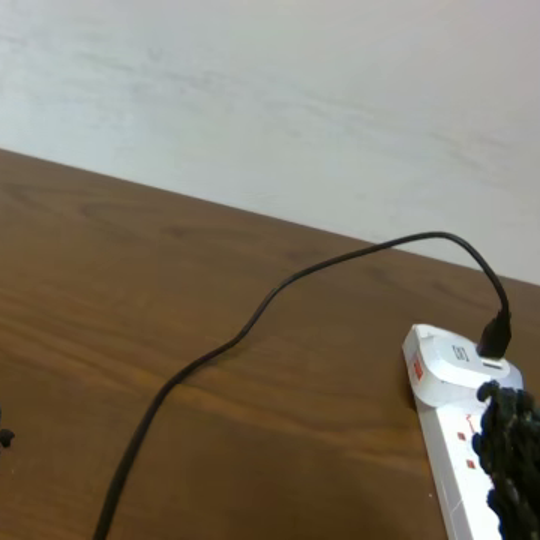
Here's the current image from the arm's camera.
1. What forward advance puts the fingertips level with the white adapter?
19.8 centimeters.
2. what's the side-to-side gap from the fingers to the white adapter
Estimate: 14.9 centimeters right.
